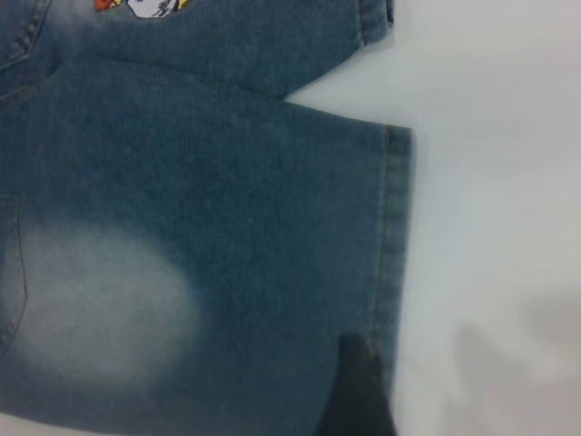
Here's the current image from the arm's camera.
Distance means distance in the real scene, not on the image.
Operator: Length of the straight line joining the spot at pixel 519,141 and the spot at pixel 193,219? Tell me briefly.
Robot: My estimate is 19.2 centimetres.
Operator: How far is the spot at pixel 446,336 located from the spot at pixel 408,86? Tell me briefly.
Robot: I'd say 14.5 centimetres.
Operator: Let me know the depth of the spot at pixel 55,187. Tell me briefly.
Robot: Roughly 36.6 centimetres from the viewpoint.
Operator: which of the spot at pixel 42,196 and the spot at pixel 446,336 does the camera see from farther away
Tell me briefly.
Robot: That would be the spot at pixel 42,196.
